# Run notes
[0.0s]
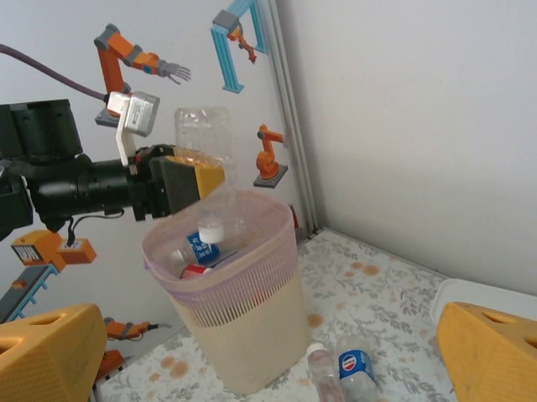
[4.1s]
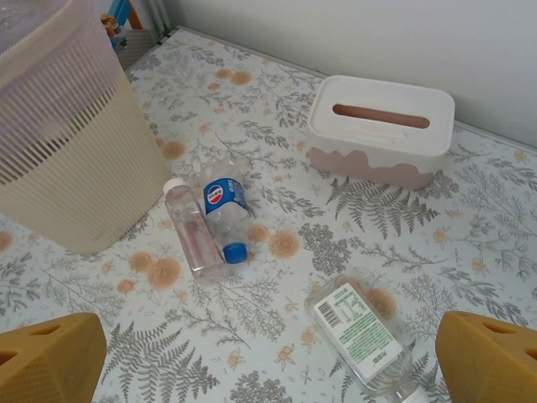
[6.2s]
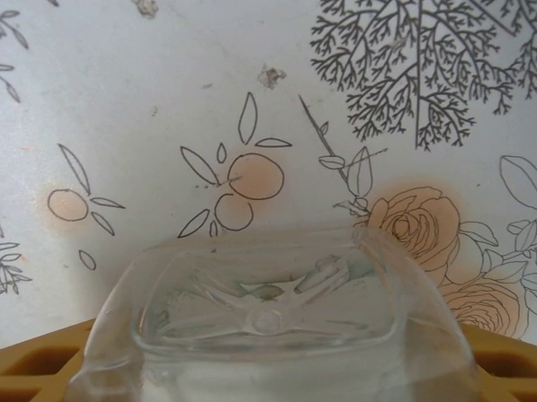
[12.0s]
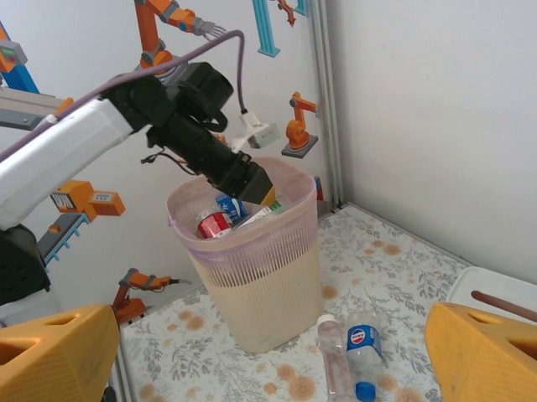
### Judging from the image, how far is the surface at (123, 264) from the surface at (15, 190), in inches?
18.8 inches

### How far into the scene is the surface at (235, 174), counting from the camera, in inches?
18.5 inches

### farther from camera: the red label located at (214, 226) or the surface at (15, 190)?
The red label located at (214, 226)

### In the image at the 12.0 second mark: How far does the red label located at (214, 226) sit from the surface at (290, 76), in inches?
18.8 inches

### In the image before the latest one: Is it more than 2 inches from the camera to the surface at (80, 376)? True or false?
True

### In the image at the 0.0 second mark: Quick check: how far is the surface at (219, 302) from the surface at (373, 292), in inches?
16.6 inches

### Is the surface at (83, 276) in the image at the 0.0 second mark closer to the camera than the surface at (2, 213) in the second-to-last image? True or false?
False

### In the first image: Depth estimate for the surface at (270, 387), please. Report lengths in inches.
24.1 inches

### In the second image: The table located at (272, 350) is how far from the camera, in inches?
16.6 inches

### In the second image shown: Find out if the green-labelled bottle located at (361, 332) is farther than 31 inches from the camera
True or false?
False

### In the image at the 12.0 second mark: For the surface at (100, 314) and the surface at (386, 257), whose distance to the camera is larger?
The surface at (386, 257)

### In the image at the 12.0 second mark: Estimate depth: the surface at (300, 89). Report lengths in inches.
34.2 inches

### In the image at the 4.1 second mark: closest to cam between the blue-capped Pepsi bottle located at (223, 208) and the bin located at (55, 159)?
The bin

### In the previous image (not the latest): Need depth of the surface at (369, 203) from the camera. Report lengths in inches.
3.3 inches

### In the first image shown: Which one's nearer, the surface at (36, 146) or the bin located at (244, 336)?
The surface at (36, 146)

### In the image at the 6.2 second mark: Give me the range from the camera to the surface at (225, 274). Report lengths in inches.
3.1 inches

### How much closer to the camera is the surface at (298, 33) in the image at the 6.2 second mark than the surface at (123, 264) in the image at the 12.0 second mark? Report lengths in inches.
28.7 inches

